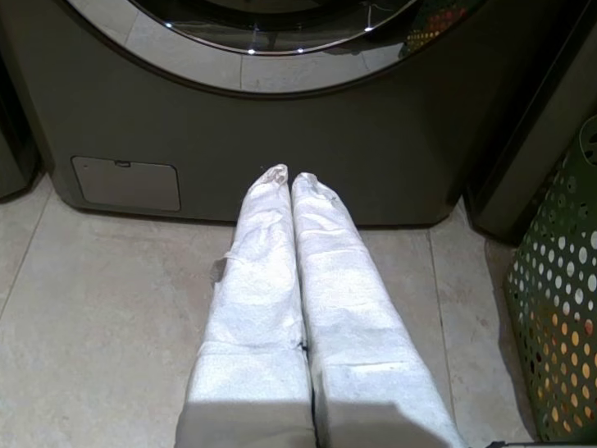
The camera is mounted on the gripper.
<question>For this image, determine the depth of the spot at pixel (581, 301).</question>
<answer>About 620mm from the camera.</answer>
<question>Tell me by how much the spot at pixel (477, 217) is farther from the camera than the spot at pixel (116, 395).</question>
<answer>I'd say 198mm.</answer>
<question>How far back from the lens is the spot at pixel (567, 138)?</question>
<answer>Around 742mm.</answer>
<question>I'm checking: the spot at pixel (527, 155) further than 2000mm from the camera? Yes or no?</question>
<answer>no</answer>
